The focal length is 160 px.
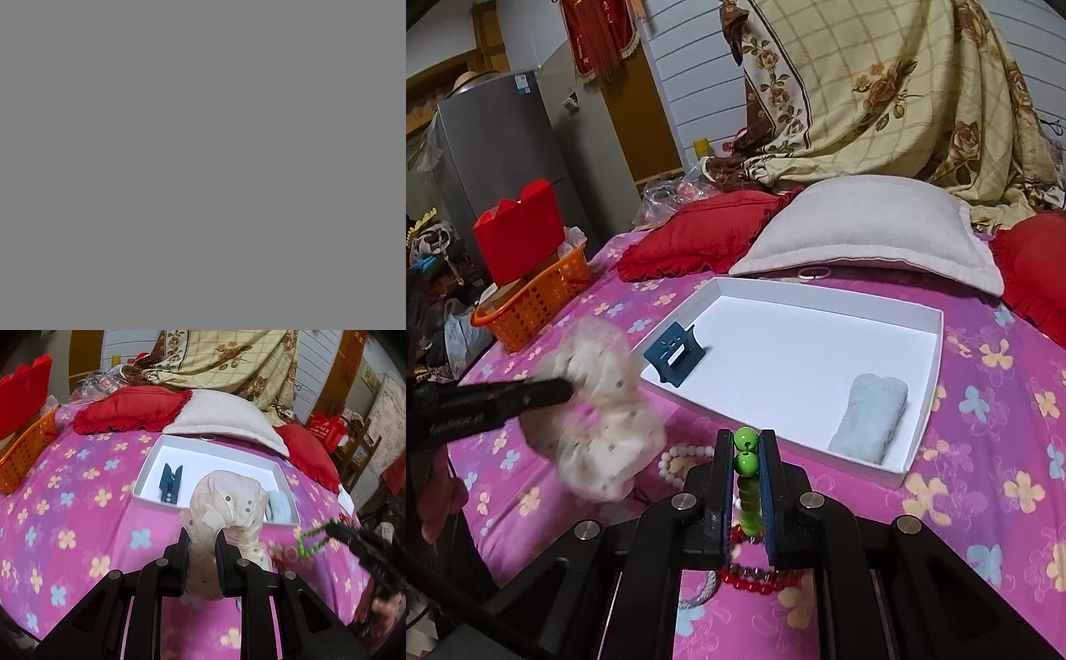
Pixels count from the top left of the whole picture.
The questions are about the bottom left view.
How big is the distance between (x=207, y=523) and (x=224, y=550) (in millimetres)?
28

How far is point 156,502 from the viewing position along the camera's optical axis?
9.74 inches

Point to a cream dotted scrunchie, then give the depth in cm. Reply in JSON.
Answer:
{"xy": [228, 502], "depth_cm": 12.1}

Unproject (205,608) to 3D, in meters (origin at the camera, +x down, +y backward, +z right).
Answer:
(0.163, -0.185, 0.006)

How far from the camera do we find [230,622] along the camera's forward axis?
17.4 centimetres

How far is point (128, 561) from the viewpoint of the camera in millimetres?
205

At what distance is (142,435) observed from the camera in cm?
41.7

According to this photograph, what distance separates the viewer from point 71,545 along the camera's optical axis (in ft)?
0.61

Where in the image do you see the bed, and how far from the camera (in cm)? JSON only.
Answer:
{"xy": [76, 507], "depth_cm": 23.0}

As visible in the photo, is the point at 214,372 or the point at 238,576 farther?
the point at 214,372

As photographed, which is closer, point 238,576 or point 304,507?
point 238,576

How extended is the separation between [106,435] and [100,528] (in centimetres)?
31.6

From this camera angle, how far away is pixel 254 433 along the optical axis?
450 mm

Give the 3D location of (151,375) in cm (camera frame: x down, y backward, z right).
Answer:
(-66.5, -63.7, -27.2)

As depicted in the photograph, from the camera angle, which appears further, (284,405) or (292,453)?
(284,405)

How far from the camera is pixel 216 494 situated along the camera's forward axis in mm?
120

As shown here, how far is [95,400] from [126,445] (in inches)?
20.45

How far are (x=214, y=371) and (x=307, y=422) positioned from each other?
3.261 feet

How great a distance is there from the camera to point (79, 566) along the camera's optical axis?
6.76 inches
